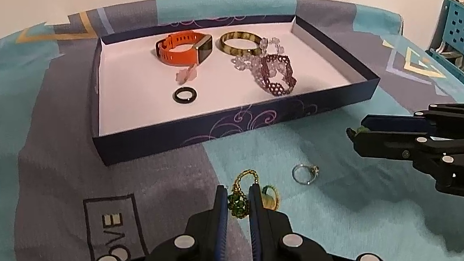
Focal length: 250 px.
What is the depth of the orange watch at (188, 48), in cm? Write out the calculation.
Actual span ≈ 6.8 cm
Opposite edges: (155, 48), (212, 48)
Span in pixels = 212 - 155 = 57 px
Distance = focal length * actual span / span in pixels = 250 * 6.8 / 57 = 29.8 cm
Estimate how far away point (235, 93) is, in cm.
25.5
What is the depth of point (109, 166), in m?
0.18
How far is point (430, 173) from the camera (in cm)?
11.0
